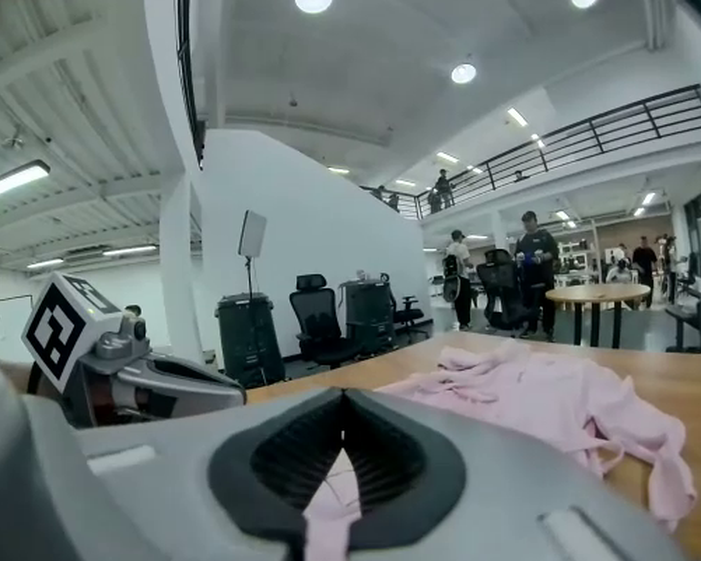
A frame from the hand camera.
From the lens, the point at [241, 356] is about 1.86 m away.
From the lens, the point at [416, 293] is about 4.07 m away.
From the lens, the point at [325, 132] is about 5.88 m away.
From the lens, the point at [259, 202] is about 2.75 m away.
